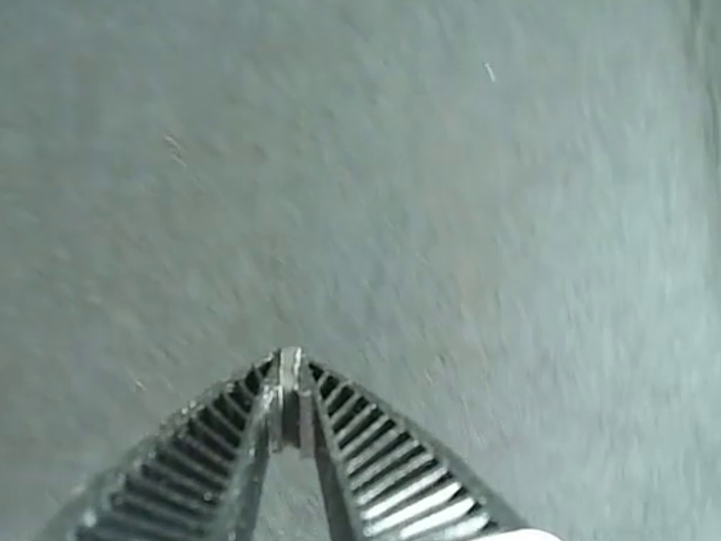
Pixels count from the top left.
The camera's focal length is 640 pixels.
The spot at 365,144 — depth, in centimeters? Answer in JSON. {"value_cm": 18.8}
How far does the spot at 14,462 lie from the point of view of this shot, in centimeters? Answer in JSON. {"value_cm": 18.2}
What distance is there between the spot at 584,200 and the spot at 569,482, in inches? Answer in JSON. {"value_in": 3.4}
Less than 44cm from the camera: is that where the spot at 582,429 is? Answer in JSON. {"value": true}
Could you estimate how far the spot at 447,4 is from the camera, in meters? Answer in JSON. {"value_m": 0.187}
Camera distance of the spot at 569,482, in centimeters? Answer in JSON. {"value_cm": 20.1}
